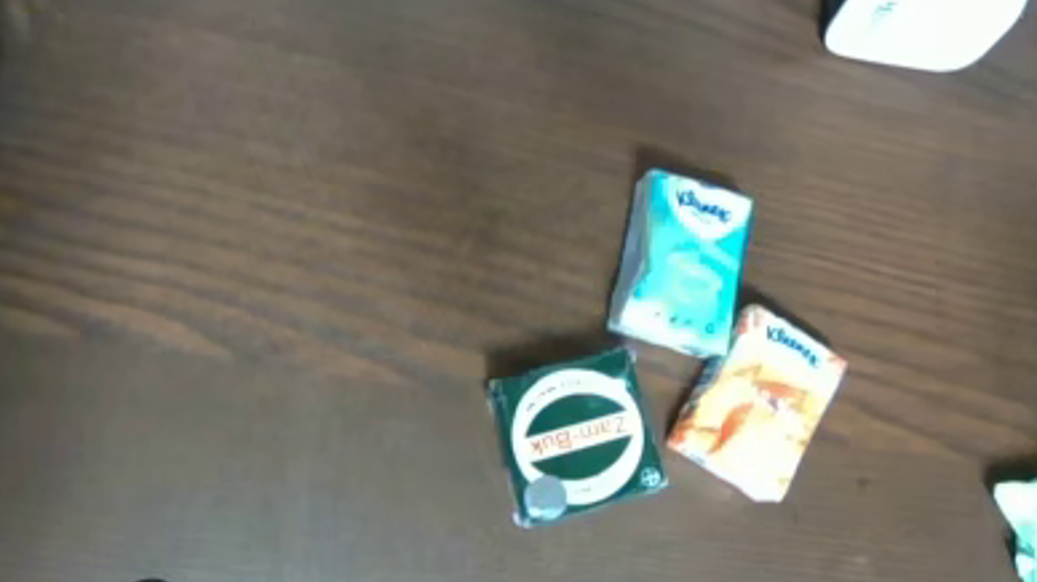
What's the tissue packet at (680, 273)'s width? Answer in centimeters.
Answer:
About 5.2 cm.
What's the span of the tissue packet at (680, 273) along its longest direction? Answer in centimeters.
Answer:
About 7.6 cm.
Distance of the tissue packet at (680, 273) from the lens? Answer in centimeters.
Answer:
About 37.5 cm.
